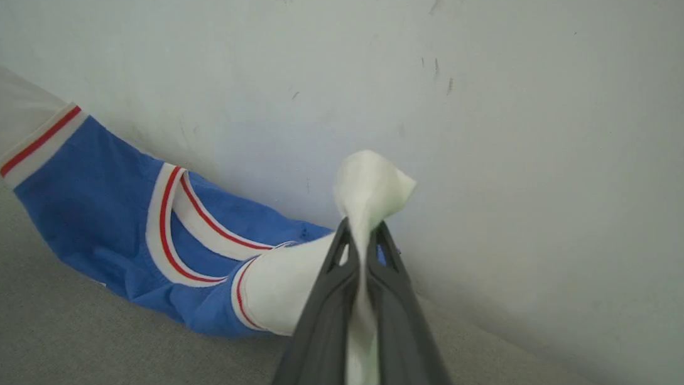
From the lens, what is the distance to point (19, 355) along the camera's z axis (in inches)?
8.80

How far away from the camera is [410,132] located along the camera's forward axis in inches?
12.60

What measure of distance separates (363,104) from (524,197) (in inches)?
7.43

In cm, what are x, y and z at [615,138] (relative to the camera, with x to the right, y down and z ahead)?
(21.9, -4.3, 22.9)

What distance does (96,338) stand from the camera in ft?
0.79

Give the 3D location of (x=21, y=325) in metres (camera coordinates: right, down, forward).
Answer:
(-0.243, 0.100, 0.239)

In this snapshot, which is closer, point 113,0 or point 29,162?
point 29,162

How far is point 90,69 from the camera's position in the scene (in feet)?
1.90

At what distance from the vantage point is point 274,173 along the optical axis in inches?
18.44

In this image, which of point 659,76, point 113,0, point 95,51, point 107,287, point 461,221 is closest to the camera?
point 659,76

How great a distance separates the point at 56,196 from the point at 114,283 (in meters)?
0.08

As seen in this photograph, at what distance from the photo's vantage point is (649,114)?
0.687ft

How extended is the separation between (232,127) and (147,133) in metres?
0.24

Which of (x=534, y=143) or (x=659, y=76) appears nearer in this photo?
(x=659, y=76)

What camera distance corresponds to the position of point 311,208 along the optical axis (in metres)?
0.47

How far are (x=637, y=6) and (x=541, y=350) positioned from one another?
1.278 feet

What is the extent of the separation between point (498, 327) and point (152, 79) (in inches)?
24.73

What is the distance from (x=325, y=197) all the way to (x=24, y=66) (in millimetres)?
813

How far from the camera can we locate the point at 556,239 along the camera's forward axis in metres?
0.30

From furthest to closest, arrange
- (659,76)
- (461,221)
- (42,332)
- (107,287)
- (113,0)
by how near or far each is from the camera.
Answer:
(113,0)
(461,221)
(107,287)
(42,332)
(659,76)

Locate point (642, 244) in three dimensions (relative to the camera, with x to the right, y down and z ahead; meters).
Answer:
(0.274, 0.047, 0.258)

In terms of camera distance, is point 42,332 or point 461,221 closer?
point 42,332

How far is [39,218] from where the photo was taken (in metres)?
0.23
